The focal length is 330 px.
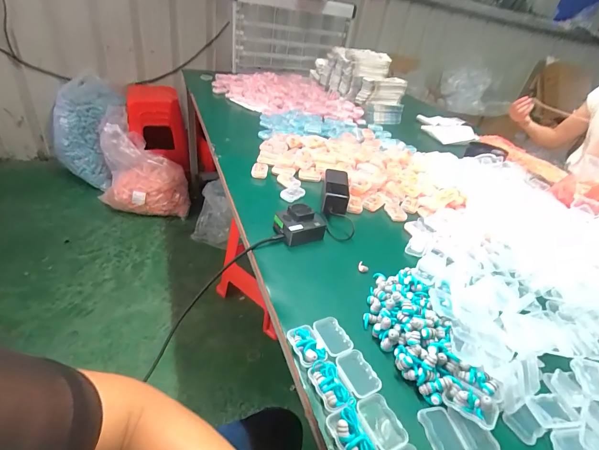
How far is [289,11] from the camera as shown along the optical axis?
4.732ft

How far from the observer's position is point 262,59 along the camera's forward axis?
1.677 metres

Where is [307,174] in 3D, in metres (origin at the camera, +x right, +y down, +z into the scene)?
(0.019, -0.128, 0.820)

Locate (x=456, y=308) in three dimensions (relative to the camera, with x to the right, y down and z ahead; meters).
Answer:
(0.221, 0.117, 0.461)

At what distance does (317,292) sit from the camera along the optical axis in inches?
20.13

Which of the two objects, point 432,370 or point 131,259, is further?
point 131,259

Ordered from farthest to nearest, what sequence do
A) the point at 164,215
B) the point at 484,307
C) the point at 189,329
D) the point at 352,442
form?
the point at 164,215
the point at 189,329
the point at 484,307
the point at 352,442

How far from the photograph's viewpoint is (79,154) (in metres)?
1.997

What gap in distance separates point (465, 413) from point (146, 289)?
4.265 feet

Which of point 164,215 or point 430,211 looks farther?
point 164,215

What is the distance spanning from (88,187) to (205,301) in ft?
4.285

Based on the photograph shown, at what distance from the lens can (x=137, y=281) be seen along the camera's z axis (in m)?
1.418

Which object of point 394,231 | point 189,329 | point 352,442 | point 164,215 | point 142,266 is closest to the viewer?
point 352,442

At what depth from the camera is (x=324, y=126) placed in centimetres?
105.4

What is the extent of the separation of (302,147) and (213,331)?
2.449ft

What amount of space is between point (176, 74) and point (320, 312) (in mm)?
1972

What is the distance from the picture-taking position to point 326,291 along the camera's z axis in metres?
0.518

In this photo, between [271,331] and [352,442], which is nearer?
[352,442]

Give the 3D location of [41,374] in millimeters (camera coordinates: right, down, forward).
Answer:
(-175, 102, 223)

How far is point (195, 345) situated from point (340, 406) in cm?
91.3

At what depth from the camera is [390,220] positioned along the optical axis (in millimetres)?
718

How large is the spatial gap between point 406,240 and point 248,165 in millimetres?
440

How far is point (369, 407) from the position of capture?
37.1 cm
